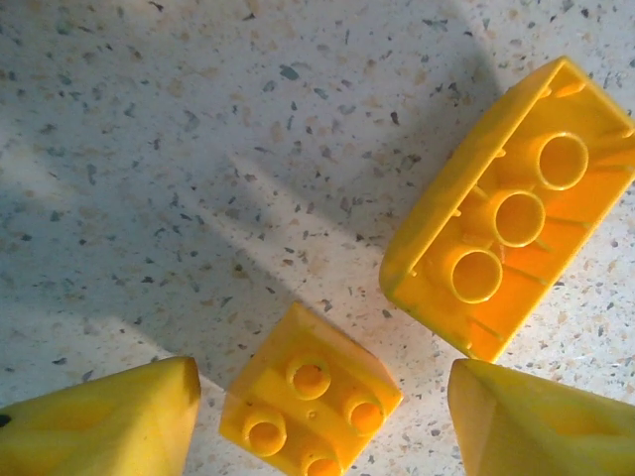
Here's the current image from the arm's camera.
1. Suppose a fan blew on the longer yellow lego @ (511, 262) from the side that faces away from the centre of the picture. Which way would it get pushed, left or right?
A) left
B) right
A
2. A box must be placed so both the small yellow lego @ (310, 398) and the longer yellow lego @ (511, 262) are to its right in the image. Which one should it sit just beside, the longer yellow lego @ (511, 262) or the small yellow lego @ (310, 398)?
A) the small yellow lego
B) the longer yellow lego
A
